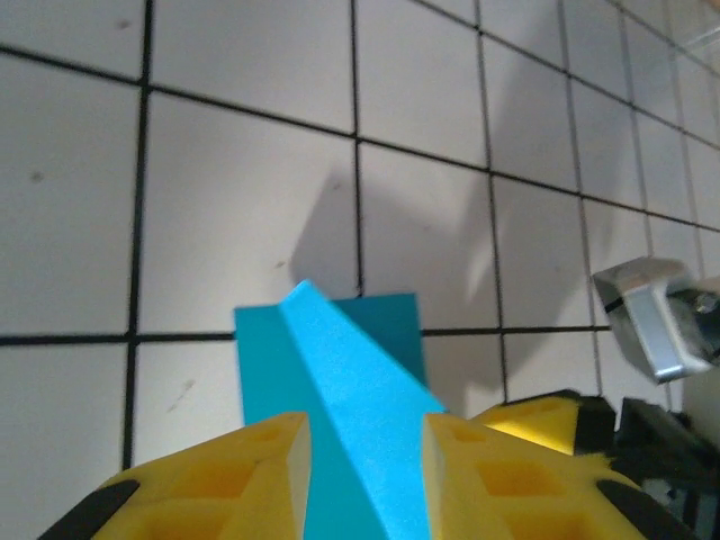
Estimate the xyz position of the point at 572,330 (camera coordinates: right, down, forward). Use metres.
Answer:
(0.149, 0.040, 0.307)

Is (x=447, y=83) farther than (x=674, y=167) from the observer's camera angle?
No

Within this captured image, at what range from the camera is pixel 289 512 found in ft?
0.227

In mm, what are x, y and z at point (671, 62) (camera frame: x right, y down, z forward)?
(330, -221, 464)

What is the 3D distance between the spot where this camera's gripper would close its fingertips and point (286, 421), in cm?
1.9

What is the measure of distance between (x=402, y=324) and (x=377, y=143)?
0.096m

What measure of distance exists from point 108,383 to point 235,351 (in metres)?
0.046

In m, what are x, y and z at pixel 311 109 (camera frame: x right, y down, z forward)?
(-0.023, -0.079, 0.217)

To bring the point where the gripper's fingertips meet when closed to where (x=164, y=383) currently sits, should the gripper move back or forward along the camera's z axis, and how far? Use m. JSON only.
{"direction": "forward", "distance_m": 0.072}

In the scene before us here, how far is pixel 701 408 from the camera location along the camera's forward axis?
169 millimetres

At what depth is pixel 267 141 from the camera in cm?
20.2

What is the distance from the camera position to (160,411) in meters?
0.164

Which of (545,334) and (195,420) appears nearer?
(195,420)

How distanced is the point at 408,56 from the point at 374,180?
3.34 inches

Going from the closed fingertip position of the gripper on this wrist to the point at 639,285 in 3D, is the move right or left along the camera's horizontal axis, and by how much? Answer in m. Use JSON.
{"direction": "right", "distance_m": 0.098}

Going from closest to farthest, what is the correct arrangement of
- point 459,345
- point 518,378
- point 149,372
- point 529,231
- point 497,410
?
point 149,372, point 497,410, point 459,345, point 518,378, point 529,231

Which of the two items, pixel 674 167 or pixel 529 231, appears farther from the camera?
pixel 674 167

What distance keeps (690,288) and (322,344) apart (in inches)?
5.42

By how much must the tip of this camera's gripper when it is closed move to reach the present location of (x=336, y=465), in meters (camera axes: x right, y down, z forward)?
(-0.011, 0.051, 0.103)

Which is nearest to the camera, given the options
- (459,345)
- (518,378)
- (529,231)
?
(459,345)

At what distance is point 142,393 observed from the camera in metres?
0.161

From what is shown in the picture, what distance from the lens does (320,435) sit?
19.4cm

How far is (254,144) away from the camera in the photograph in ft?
0.651

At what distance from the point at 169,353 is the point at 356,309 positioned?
8.4 centimetres

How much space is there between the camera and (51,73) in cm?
16.0

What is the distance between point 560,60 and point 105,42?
0.321 metres

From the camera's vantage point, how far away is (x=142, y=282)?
166 millimetres
